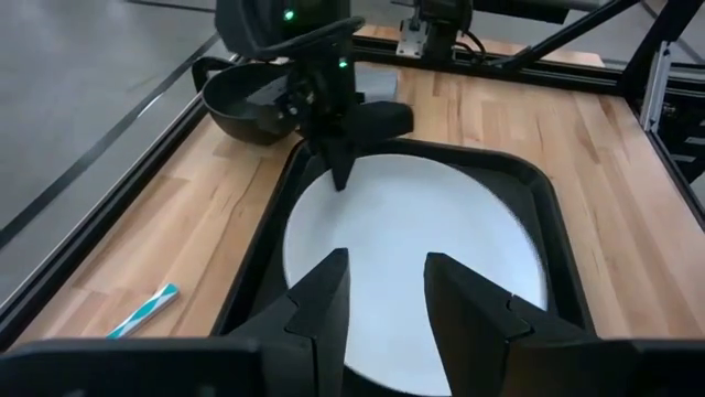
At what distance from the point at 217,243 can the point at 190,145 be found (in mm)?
193

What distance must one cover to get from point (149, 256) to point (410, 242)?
0.954ft

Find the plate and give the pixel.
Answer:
(419,254)

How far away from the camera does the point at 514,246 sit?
38.7cm

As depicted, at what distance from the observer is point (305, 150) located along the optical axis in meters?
0.51

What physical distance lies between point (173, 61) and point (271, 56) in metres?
2.59

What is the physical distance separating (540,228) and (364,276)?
24.0 centimetres

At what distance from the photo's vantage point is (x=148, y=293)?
1.207 ft

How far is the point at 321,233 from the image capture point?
37.8cm

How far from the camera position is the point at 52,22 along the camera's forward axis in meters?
2.69

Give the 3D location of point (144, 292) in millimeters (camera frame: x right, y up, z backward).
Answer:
(-220, -95, -369)

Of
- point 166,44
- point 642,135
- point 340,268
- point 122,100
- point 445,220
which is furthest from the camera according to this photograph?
point 166,44

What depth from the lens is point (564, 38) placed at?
0.63 metres

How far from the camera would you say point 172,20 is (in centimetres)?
283.7

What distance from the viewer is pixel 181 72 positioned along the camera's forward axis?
2.33 metres

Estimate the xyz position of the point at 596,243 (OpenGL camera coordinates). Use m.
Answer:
(0.292, -0.051, -0.429)

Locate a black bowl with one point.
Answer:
[248,105]

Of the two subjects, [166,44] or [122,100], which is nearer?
[122,100]

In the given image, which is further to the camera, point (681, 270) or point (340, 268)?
point (681, 270)
